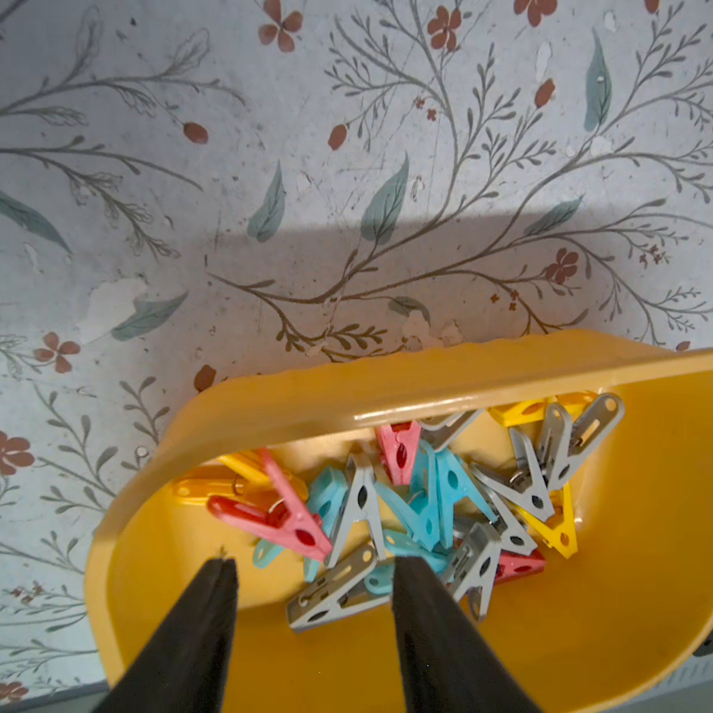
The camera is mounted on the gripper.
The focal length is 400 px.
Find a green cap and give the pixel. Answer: No green cap in view, so I can't say.
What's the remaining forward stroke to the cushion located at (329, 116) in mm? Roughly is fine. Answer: I can't find the cushion in this picture.
